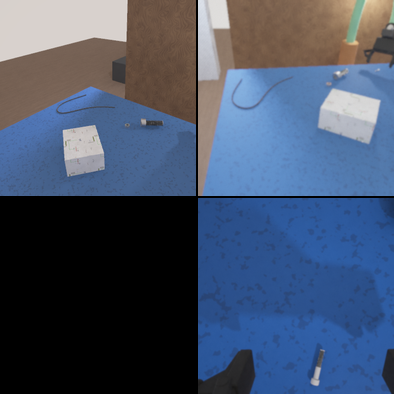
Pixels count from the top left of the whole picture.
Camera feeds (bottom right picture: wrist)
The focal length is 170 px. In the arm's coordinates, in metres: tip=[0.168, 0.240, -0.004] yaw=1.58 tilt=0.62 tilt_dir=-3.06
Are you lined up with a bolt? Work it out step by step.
Bolt: at (317, 369)
Going straight down, the gripper lands at: (318, 357)
Gap right in the image ≈ 0.000 m
Gap up in the image ≈ -0.008 m
Image right, in the arm's axes = (cos(yaw), sin(yaw)) = (cos(1.58), sin(1.58)) = (-0.009, 1.000)
Image up, in the arm's axes = (-sin(yaw), cos(yaw)) = (-1.000, -0.009)
Move = gap right · image right + gap up · image up = 0.000 · (-0.009, 1.000) + (-0.008) · (-1.000, -0.009) = (0.008, 0.000) m
New position = tip + move = (0.168, 0.240) + (0.008, 0.000) = (0.176, 0.240) m
Length of the move = √(0.008² + 0.000²) = 0.008 m
Lined up (within 0.02 m)? 0.008 < 0.02, so yes
